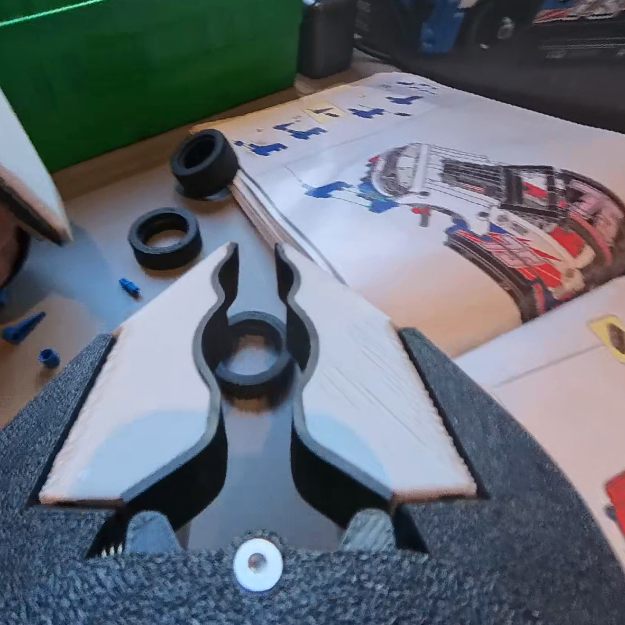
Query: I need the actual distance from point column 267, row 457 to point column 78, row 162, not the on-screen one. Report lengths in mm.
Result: 272
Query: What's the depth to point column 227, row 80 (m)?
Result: 0.332
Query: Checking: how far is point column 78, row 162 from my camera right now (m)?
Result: 0.306
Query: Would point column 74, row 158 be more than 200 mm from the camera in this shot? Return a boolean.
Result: true
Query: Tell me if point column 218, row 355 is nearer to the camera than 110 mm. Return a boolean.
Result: false
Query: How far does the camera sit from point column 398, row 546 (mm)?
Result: 66
